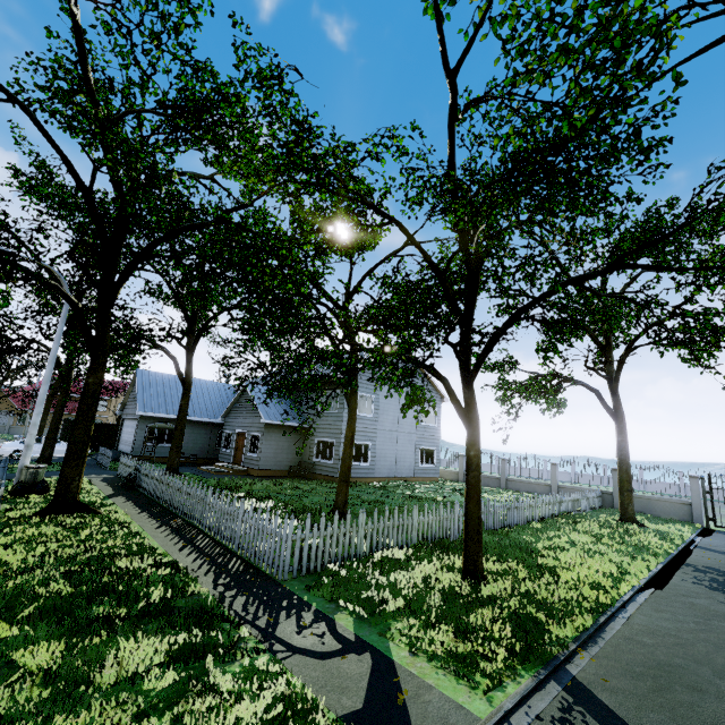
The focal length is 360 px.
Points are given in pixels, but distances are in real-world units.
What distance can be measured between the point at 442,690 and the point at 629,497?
16.8m

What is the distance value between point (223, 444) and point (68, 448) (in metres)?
15.7

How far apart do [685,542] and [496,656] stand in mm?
14164

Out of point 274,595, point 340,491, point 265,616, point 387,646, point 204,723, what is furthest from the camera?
point 340,491

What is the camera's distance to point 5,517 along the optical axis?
10055mm

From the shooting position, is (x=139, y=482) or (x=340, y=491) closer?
(x=340, y=491)

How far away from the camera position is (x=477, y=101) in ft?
18.4

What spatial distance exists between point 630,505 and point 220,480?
1907 cm

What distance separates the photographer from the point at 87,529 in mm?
8984

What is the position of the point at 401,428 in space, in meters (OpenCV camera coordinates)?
(2.72, 4.61, 25.22)

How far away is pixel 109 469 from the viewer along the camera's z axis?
2072cm

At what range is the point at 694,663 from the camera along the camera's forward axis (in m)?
5.35

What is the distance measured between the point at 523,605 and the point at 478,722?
3141mm

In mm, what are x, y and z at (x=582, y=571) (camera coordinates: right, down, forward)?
(5390, 5112, 8867)

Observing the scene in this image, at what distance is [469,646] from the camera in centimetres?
514

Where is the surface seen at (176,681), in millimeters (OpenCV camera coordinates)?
(-2076, 3553, 4039)

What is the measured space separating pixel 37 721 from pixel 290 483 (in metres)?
17.1

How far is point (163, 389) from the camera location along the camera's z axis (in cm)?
2747

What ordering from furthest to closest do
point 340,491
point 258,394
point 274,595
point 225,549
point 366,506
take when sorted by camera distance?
point 258,394
point 366,506
point 340,491
point 225,549
point 274,595

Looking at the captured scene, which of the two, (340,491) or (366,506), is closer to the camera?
(340,491)

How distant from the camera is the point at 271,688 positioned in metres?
4.00

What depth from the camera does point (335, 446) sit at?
21.6 meters
